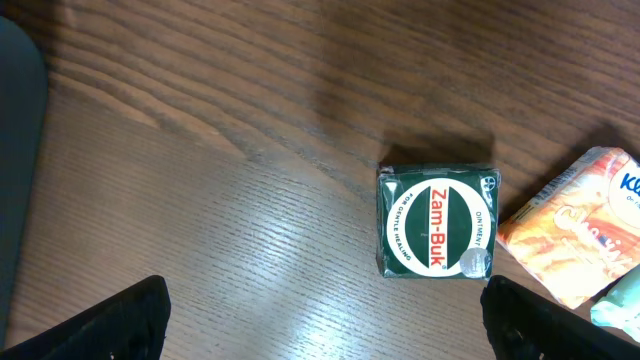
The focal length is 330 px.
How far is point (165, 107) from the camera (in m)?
0.205
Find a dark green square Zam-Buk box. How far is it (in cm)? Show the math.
Position in the image: (436, 198)
Edges: (378, 222), (496, 222)
Apparent size = 496 - 378 = 118 px
Actual size: about 6.2 cm
Distance from the camera = focal length * actual size / apparent size = 330 * 6.2 / 118 = 17.3 cm
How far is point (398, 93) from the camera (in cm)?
18.9
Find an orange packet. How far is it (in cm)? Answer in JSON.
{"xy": [570, 235], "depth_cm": 16.6}
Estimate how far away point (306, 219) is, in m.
0.209
